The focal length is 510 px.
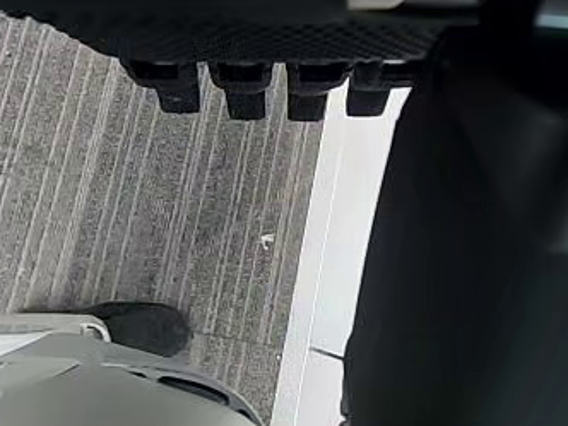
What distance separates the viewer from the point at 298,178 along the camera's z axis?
0.666m

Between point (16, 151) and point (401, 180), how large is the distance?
2.029 ft

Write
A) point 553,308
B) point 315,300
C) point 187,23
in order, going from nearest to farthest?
point 553,308, point 187,23, point 315,300

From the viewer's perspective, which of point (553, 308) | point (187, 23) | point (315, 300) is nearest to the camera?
point (553, 308)

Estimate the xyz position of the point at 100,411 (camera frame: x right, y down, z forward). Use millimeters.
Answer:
(-32, 34, 89)

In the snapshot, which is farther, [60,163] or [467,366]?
[60,163]

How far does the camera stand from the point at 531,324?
0.155 feet

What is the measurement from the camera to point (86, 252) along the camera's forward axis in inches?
23.34

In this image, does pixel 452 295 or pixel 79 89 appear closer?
pixel 452 295

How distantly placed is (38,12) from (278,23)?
0.098 ft

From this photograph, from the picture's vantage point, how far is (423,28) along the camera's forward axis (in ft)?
0.209

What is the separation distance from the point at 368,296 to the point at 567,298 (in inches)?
1.15

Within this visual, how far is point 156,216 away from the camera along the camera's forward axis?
61.7 centimetres

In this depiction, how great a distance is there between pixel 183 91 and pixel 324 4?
0.070 meters

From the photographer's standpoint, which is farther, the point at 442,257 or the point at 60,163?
the point at 60,163

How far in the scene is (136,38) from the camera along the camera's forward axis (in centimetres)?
7.4

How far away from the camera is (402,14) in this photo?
60mm

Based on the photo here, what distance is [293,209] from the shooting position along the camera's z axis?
660 millimetres

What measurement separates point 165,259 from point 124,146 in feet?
0.478

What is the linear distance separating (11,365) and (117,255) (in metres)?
0.494

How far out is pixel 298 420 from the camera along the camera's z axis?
0.536 meters

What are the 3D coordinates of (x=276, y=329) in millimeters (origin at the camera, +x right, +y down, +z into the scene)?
(-10, 143, 639)

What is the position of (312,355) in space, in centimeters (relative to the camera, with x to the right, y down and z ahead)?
(2.9, 14.6, 53.5)
